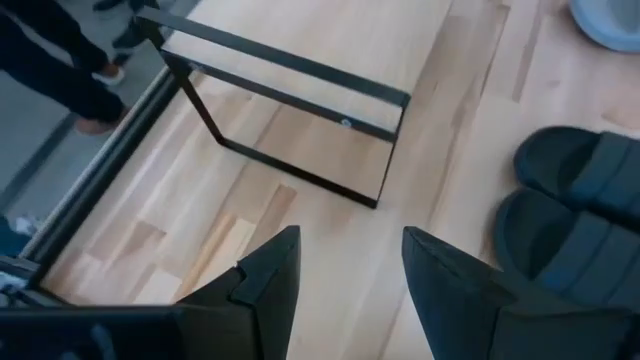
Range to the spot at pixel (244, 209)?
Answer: 13.9 inches
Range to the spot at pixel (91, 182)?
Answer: 14.3 inches
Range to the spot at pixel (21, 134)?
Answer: 56.3 inches
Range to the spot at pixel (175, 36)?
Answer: 10.0 inches
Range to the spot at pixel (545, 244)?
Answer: 11.5 inches
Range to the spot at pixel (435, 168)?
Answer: 13.9 inches
